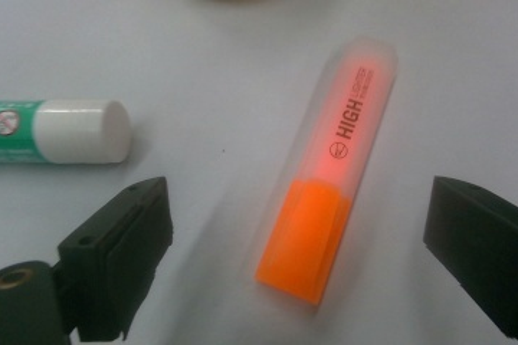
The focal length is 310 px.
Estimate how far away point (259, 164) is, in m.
0.133
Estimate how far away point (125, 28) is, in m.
0.164
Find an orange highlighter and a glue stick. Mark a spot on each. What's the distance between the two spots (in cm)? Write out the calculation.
Orange highlighter: at (297, 262), depth ≈ 10.4 cm
Glue stick: at (59, 132), depth ≈ 11.5 cm
Offset across the image ≈ 9.8 cm
Depth offset = 11.5 - 10.4 = 1.1 cm
Straight-line distance = √(offset across the image² + depth offset²) = √(9.8² + 1.1²) = 9.9 cm
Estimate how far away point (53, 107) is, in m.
0.116
